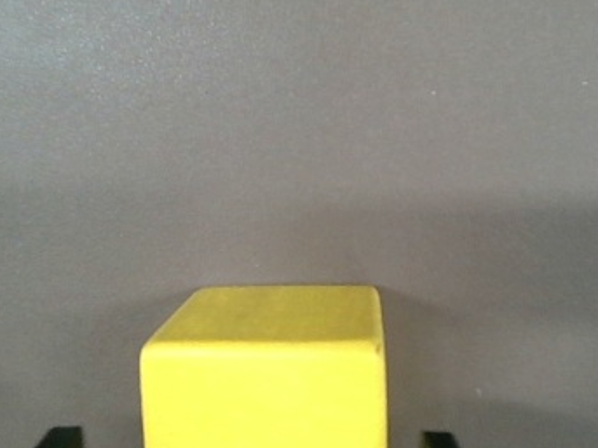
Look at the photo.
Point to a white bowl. no white bowl in view
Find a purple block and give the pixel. not in this picture
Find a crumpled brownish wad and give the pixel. crumpled brownish wad not found
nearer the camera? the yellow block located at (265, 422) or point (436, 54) the yellow block located at (265, 422)
